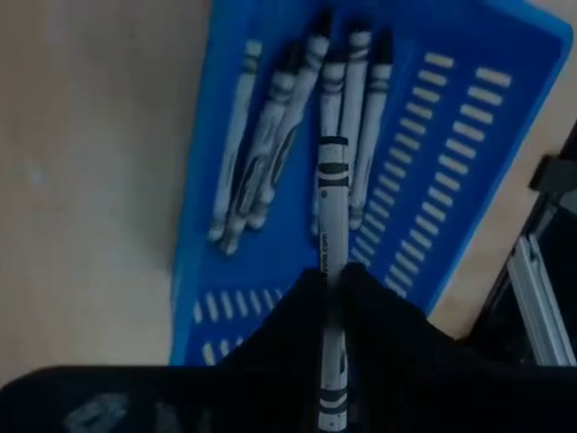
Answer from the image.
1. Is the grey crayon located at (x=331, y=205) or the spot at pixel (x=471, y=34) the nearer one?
the grey crayon located at (x=331, y=205)
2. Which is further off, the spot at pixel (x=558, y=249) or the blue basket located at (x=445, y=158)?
the spot at pixel (x=558, y=249)
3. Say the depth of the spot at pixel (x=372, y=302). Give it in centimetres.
8.2 cm
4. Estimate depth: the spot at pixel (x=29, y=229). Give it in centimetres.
13.9 cm
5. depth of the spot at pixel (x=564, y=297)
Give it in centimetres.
37.9 cm
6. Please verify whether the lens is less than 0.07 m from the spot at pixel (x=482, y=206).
no
